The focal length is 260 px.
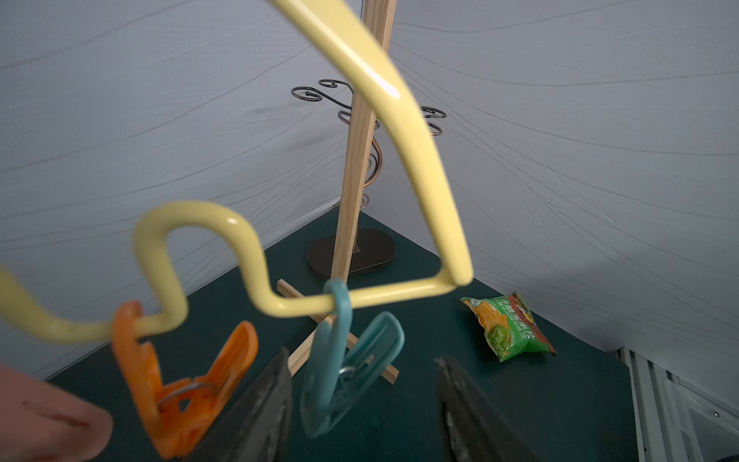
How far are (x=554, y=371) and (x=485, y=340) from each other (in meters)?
0.124

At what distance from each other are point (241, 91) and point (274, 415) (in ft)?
1.526

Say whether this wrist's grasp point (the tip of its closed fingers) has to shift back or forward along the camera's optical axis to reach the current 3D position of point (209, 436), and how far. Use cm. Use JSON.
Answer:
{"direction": "back", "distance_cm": 3.6}

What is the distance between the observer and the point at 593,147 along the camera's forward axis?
44.3 cm

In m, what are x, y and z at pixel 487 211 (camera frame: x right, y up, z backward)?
(0.279, 0.026, -0.595)

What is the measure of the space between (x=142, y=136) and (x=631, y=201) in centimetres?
76.4

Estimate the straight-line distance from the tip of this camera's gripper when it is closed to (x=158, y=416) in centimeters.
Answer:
7.8

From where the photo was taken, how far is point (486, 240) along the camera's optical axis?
62.5 centimetres

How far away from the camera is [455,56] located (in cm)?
51.1

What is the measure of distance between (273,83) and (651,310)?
0.808m

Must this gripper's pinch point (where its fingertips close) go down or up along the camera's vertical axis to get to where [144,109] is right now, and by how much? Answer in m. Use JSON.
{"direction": "up", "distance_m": 0.188}

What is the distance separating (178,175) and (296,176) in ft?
0.817

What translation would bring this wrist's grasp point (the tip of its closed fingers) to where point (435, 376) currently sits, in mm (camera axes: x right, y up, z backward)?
(118, -191, -340)

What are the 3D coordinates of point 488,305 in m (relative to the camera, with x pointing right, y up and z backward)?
(0.244, -0.153, -0.513)

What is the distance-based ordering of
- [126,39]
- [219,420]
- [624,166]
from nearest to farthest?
[219,420]
[126,39]
[624,166]

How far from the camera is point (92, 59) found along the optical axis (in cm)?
27.7

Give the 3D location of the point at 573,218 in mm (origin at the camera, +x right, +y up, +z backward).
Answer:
(404, 8, -502)

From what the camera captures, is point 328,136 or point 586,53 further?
point 328,136

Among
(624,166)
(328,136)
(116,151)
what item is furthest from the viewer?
(328,136)

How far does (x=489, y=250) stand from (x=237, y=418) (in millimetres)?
659

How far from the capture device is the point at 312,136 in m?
0.599

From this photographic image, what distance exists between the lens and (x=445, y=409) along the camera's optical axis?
8.5cm

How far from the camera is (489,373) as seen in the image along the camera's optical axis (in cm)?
45.3

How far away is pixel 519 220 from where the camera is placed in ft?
1.843

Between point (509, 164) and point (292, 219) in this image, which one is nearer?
point (509, 164)

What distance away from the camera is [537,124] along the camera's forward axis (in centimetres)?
47.7

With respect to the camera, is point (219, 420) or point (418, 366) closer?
point (219, 420)
